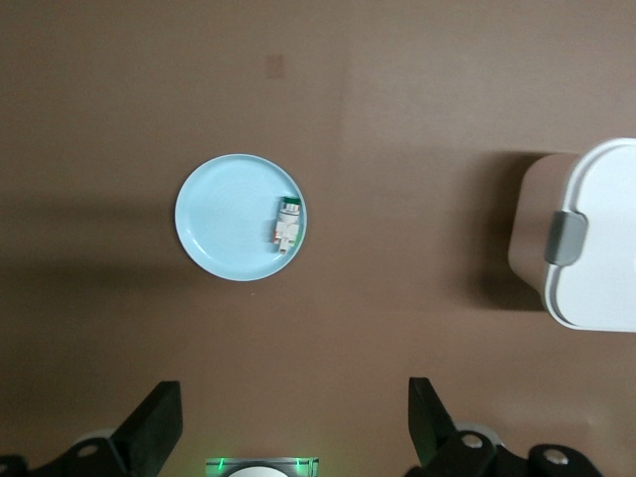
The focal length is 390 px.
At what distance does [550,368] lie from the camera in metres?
0.677

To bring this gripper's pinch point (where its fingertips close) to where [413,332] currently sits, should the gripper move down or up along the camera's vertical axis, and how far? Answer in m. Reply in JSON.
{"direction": "down", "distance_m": 0.086}

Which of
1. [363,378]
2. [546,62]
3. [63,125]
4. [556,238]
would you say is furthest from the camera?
[363,378]

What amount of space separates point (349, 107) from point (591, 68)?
1.180ft

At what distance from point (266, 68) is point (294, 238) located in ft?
0.766

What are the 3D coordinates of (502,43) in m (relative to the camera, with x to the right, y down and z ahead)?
(0.254, -0.280, 0.536)

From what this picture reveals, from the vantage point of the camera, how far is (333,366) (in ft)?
2.099

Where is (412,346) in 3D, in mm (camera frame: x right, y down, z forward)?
(153, 173, 643)

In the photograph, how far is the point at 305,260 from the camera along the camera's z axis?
1.937ft

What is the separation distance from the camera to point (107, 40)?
0.493 m

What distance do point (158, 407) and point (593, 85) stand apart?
2.263ft

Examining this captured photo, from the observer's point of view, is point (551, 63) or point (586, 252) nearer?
point (586, 252)

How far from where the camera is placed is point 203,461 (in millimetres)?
666

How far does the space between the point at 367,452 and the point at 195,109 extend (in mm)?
637

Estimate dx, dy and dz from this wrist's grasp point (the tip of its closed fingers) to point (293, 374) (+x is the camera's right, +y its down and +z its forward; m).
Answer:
(-0.036, 0.156, 0.473)

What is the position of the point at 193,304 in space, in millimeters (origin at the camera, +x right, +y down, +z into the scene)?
(-197, 95, 592)

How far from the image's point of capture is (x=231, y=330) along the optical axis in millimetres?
609

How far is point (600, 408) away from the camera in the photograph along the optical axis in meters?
0.708

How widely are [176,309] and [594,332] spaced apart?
2.320 ft

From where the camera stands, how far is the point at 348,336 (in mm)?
628

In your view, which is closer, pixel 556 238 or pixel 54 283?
pixel 556 238

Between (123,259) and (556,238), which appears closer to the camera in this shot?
(556,238)

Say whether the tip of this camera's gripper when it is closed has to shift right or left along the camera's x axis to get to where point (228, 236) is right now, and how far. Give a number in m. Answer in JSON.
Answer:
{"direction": "left", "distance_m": 0.127}

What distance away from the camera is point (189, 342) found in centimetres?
60.7

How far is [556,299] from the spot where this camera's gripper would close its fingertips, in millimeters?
430

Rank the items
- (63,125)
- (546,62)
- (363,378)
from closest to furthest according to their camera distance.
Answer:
(63,125) → (546,62) → (363,378)

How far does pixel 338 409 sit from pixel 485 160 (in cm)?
47.3
